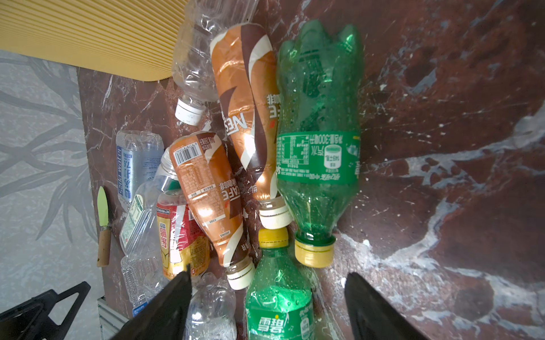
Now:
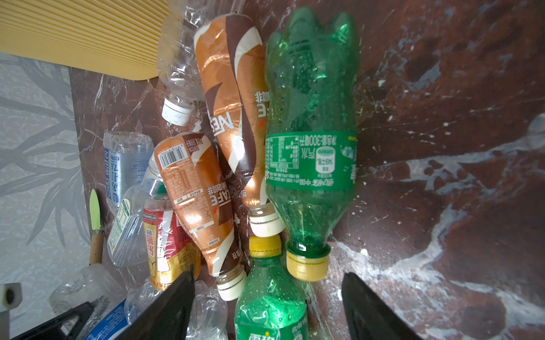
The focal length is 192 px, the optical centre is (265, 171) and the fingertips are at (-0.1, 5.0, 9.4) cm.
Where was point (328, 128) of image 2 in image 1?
[335, 128]
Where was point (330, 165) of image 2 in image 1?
[337, 161]
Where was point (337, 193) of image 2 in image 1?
[343, 186]
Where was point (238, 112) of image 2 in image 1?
[251, 113]
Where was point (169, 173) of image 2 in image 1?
[184, 170]
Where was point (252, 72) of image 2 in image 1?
[264, 76]
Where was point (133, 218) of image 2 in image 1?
[146, 213]
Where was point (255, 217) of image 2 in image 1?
[265, 210]
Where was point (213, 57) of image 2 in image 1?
[228, 62]
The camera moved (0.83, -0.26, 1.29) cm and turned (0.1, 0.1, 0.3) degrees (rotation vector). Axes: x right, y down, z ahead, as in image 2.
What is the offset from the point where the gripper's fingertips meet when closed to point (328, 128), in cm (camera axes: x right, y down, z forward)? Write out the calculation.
Same point in image 1: (335, 128)
Lens distortion: small
Without the rotation = (335, 128) rotated by (-0.1, -0.1, -0.3) degrees = (334, 128)
Parallax in x = 334 - 328 = 6 px, too small to triangulate
Depth by eye ~ 10.9 cm
Right of the camera = (x - centre x) * depth / focal length = (328 - 265) * 10.9 / 192 = 3.6 cm
Down from the camera = (y - centre y) * depth / focal length = (128 - 171) * 10.9 / 192 = -2.4 cm
Offset = (right, down, depth) - fingertips = (3.6, -2.4, 10.9) - (-0.1, 5.0, 9.4) = (3.7, -7.4, 1.5) cm
Between the fingers? no
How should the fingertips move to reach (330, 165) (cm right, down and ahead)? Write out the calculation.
Same point in image 1: (337, 161)
Lens distortion: small
Without the rotation = (337, 161) rotated by (-0.1, -0.1, -0.3) degrees = (337, 161)
Parallax in x = 337 - 330 = 7 px, too small to triangulate
Depth by eye ~ 10.9 cm
Right of the camera = (x - centre x) * depth / focal length = (330 - 265) * 10.9 / 192 = 3.7 cm
Down from the camera = (y - centre y) * depth / focal length = (165 - 171) * 10.9 / 192 = -0.3 cm
Offset = (right, down, depth) - fingertips = (3.7, -0.3, 10.9) - (-0.1, 5.0, 9.4) = (3.8, -5.3, 1.5) cm
Between the fingers? no
